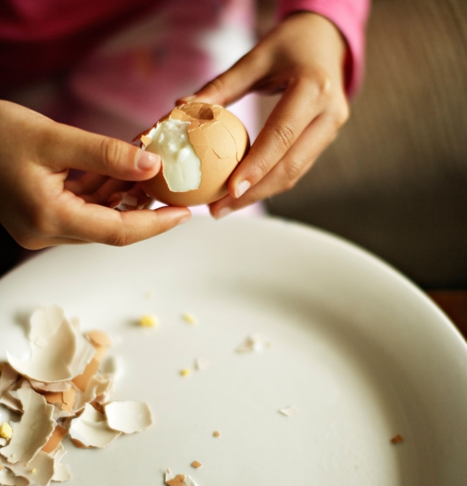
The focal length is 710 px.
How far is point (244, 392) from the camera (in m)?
0.33
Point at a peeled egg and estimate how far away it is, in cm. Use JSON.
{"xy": [195, 154], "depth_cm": 29.3}
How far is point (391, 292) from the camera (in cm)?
35.8
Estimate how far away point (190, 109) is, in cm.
30.6
